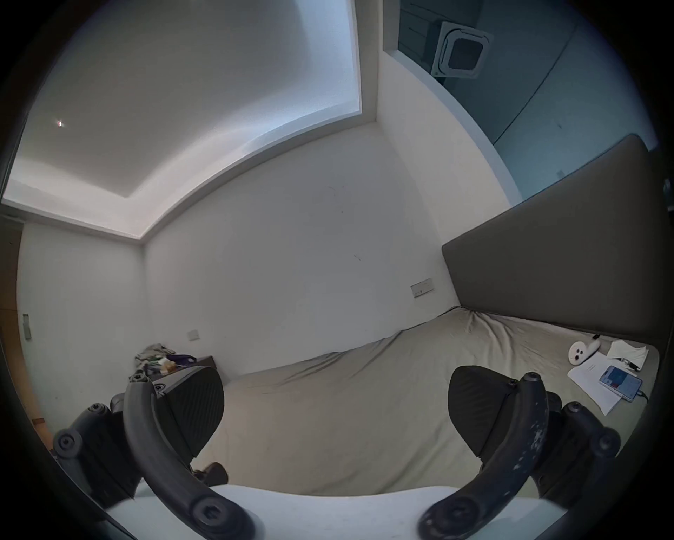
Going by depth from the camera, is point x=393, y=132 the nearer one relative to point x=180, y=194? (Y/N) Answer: Y.
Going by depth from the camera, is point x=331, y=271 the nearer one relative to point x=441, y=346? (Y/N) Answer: N.
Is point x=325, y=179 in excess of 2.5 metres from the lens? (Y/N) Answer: N.
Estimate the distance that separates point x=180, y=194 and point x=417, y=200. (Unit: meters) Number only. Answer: 2.44
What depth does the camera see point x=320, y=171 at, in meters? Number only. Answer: 1.62
